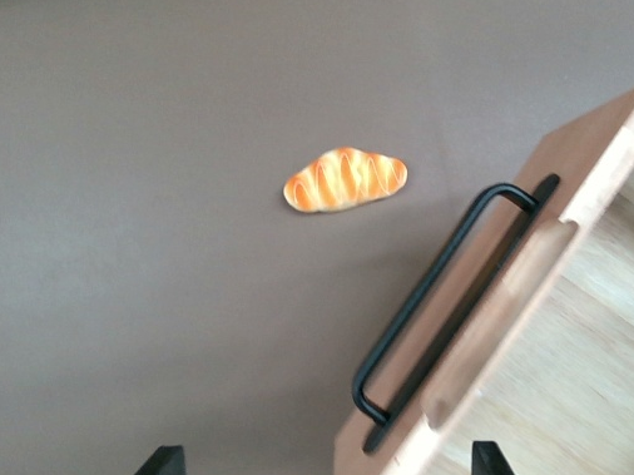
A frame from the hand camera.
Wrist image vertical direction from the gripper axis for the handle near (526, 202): up
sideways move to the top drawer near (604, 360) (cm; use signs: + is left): -19.2
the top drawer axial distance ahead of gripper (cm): 18.8
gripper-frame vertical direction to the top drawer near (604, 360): down
